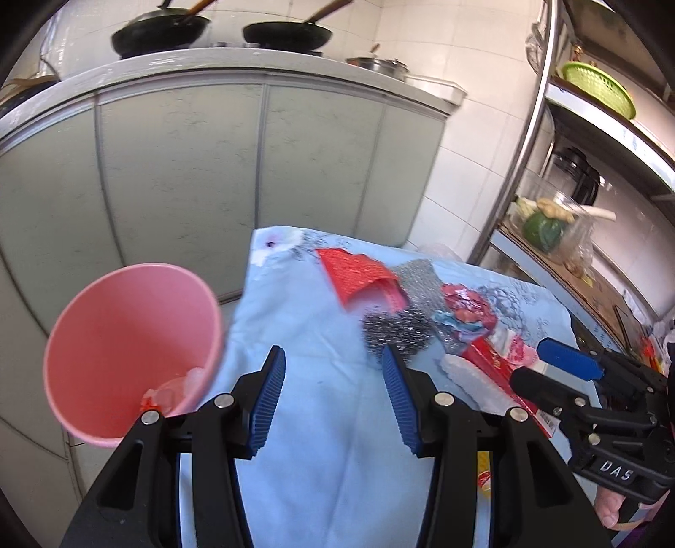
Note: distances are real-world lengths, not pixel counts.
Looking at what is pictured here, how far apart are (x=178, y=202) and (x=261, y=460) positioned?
592 millimetres

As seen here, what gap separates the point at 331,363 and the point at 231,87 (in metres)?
0.586

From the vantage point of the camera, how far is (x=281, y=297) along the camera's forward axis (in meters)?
0.275

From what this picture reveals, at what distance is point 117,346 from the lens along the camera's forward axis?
26.4 centimetres

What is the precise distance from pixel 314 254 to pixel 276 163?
16.50 inches

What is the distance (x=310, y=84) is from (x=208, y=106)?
26.0 cm

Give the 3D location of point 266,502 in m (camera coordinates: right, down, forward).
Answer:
(-0.048, 0.149, 0.128)

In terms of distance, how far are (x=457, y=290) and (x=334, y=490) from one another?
0.220m

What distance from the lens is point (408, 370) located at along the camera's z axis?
9.7 centimetres

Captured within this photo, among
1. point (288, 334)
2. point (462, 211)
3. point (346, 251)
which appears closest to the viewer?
point (288, 334)

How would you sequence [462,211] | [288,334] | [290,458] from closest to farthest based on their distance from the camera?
[290,458] → [288,334] → [462,211]

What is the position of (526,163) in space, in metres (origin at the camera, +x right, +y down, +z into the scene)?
(0.419, -0.270, 0.411)

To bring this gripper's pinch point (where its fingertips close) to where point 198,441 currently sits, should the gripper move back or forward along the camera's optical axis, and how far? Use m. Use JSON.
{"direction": "back", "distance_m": 0.076}

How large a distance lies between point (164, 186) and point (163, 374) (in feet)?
1.358

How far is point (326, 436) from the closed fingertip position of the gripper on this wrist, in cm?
9.5

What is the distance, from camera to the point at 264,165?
1.969 feet

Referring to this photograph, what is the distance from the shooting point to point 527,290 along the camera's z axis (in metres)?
0.366

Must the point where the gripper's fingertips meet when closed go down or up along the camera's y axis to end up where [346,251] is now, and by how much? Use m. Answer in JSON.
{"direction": "up", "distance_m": 0.081}

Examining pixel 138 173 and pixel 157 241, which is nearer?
pixel 138 173

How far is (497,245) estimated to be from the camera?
20.72 inches

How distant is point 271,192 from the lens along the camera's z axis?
0.667 metres

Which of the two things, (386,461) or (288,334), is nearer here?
(386,461)

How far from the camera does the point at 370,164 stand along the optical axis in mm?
806

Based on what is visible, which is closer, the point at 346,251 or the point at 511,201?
the point at 346,251

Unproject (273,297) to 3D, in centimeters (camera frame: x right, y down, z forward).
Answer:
(-6.7, 1.2, 27.2)

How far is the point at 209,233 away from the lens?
63.1 centimetres

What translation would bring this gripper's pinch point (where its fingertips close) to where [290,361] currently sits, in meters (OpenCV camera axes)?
(-0.040, 0.032, 0.092)
